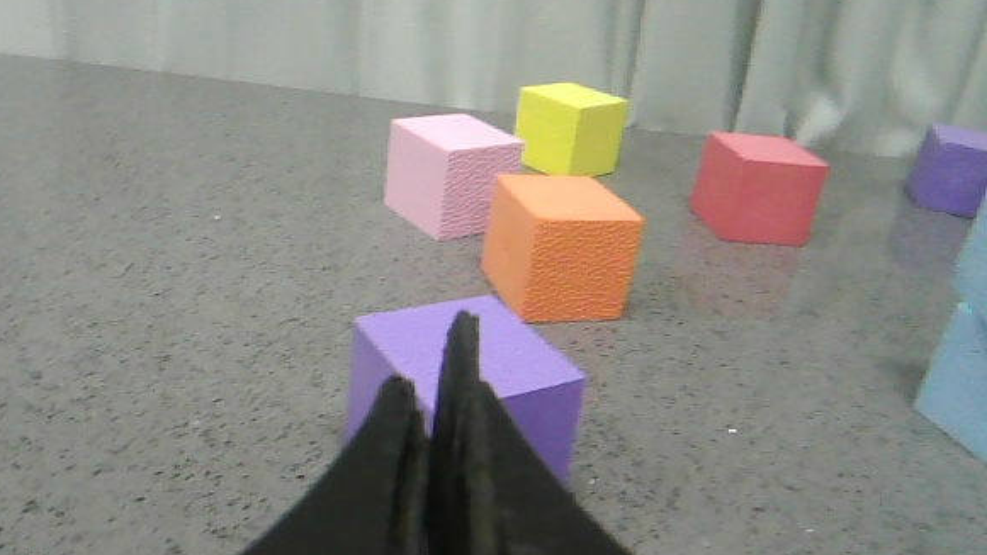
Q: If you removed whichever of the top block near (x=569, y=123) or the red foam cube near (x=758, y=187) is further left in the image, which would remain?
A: the red foam cube
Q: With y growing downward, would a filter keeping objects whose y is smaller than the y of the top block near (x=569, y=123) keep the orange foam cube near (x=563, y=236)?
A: no
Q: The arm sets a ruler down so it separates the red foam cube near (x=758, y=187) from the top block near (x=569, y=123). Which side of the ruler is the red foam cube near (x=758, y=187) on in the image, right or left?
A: right
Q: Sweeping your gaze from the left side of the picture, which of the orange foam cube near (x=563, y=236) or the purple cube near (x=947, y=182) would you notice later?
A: the purple cube
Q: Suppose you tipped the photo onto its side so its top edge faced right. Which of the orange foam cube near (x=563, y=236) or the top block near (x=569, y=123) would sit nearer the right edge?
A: the top block
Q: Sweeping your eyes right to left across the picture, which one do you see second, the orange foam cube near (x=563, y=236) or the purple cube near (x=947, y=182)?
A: the orange foam cube
